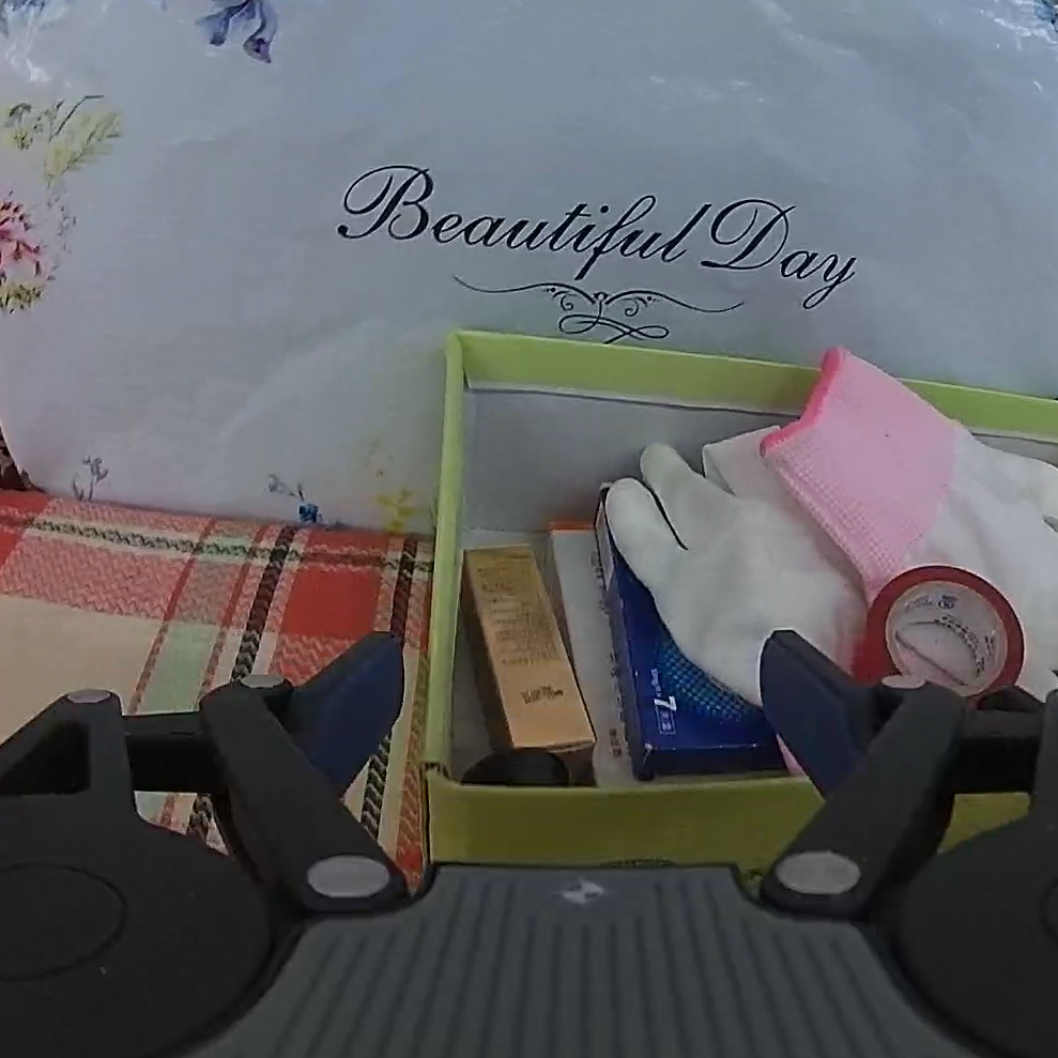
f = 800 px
Q1. The green box located at (540, 419) is how far from the camera?
A1. Estimated at 28.0 centimetres.

Q2. Calculate the distance from the brown box located at (535, 705) to the green box located at (540, 419).
A2. 10.4 centimetres or so.

Q3. I'd like to know the width of the brown box located at (535, 705).
A3. I'd say 2.7 centimetres.

